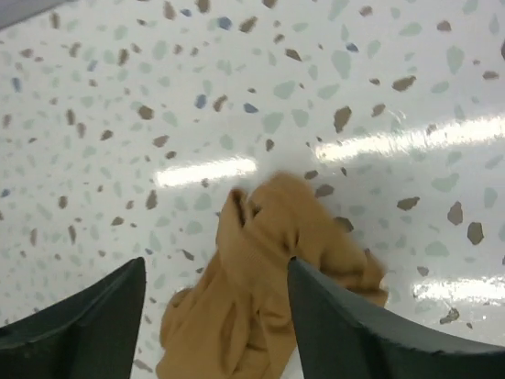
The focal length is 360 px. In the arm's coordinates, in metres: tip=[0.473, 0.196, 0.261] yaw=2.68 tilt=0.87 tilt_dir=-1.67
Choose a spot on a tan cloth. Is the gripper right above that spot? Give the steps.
Tan cloth: pixel (226, 328)
Where the gripper would land: (300, 227)
Offset right in the picture ≈ -0.079 m
Offset up in the picture ≈ -0.112 m
Picture right, in the arm's axes = (cos(yaw), sin(yaw)) = (cos(2.68), sin(2.68)) = (-0.895, 0.445)
Picture up, in the arm's axes = (-sin(yaw), cos(yaw)) = (-0.445, -0.895)
Move = offset right × picture right + offset up × picture up = -0.079 × (-0.895, 0.445) + (-0.112) × (-0.445, -0.895) = (0.121, 0.065) m
Target = tip + move = (0.473, 0.196) + (0.121, 0.065) = (0.594, 0.261) m
Distance to move = √(0.121² + 0.065²) = 0.137 m
Lined up (within 0.02 m)? 0.137 ≥ 0.02, so no
